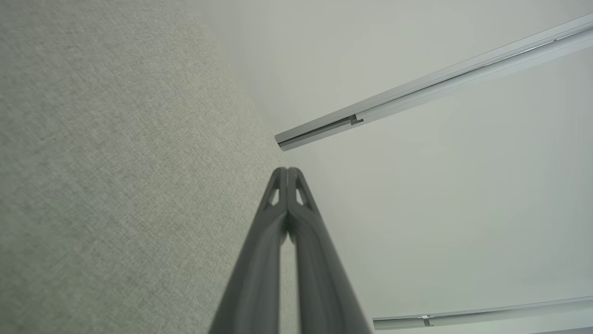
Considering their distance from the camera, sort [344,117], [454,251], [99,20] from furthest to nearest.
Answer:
[454,251] > [344,117] > [99,20]

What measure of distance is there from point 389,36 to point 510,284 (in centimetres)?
105.4

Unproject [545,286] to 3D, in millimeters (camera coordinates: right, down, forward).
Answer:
(923, 447, 834)

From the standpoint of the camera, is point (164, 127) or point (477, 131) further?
point (477, 131)

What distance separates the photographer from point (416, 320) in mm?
1130

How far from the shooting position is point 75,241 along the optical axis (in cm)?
11.9

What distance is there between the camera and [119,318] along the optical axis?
12.7 centimetres

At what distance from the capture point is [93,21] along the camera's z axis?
0.16 m

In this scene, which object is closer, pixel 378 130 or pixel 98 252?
pixel 98 252

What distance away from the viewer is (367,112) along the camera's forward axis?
655 millimetres

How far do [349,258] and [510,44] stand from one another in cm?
84.5

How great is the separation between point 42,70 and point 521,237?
115.9 centimetres

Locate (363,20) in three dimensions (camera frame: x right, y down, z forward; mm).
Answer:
(155, -340, 528)

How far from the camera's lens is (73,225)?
4.73 inches

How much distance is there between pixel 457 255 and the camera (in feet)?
2.85

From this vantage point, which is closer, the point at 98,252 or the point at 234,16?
the point at 98,252

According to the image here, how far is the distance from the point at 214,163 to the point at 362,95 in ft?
1.67

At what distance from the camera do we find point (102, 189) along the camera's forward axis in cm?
13.8

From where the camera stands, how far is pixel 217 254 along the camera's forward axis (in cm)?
20.0

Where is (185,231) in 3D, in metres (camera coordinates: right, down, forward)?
(-0.085, 0.049, 0.180)

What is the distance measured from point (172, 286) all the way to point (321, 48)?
0.58 meters

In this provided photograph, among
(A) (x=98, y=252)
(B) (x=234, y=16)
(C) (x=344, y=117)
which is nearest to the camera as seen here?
(A) (x=98, y=252)

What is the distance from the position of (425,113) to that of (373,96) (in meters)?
0.15
